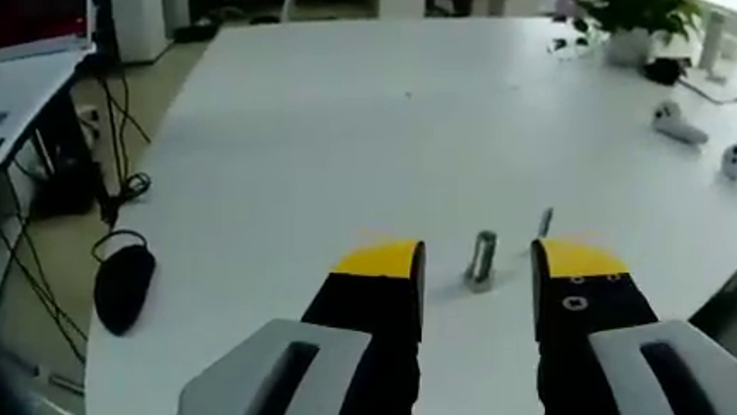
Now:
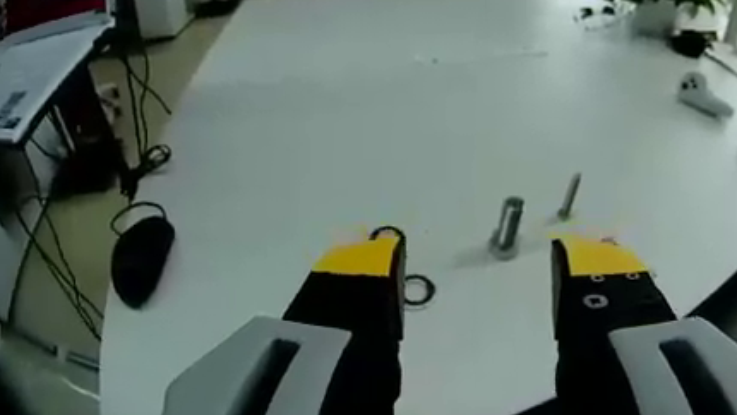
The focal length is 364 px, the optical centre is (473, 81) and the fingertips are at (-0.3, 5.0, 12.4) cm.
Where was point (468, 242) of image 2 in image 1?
[443, 276]
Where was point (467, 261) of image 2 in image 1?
[442, 295]
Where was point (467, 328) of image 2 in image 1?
[446, 357]
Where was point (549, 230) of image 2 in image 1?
[523, 259]
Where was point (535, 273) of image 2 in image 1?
[513, 301]
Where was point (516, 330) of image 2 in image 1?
[498, 356]
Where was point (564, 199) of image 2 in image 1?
[538, 232]
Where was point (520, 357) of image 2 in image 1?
[505, 381]
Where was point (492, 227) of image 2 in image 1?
[466, 260]
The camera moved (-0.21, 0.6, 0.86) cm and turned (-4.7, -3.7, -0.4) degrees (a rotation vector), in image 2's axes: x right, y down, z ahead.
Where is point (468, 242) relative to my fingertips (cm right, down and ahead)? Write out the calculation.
Same point in image 1: (443, 276)
Lens distortion: too large to triangulate
Depth ≈ 33.4 cm
Right of the camera ≈ -0.5 cm
Down from the camera ≈ 15.8 cm
Offset = (right, down, depth) − fingertips = (-0.5, 15.8, 33.4) − (-0.3, 5.0, 12.4) = (-0.2, 10.8, 21.0) cm
Would the fingertips close on that exact spot? no
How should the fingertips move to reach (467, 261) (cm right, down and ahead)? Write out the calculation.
Same point in image 1: (442, 295)
Lens distortion: too large to triangulate
Depth ≈ 31.4 cm
Right of the camera ≈ -0.6 cm
Down from the camera ≈ 16.9 cm
Offset = (right, down, depth) − fingertips = (-0.6, 16.9, 31.4) − (-0.3, 5.0, 12.4) = (-0.3, 11.9, 19.0) cm
Would the fingertips close on that exact spot? no
